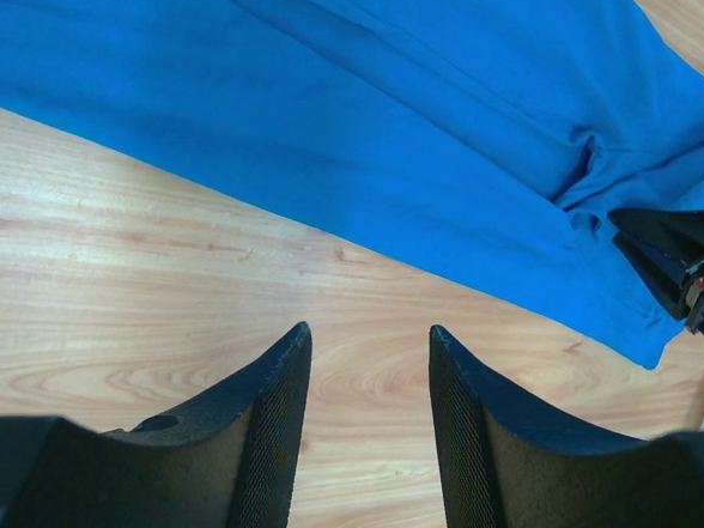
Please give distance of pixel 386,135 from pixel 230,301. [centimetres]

approximately 13.1 centimetres

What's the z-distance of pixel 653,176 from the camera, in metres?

approximately 0.374 metres

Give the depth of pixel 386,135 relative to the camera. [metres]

approximately 0.271 metres

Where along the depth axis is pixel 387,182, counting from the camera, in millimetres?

approximately 282 millimetres

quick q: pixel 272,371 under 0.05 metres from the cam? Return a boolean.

false

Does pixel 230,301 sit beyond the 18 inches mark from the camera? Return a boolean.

false

